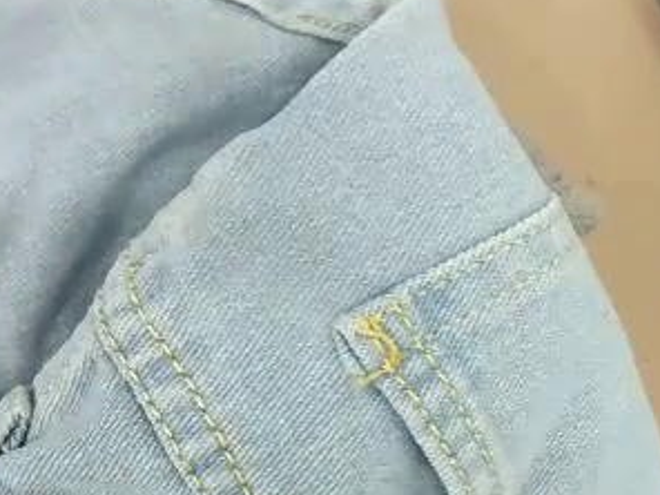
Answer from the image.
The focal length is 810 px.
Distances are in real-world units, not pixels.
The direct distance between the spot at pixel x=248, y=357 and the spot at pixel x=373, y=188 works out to 0.032 m.
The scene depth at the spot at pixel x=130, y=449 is 0.120 m.
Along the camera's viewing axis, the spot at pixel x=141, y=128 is 0.131 m out.
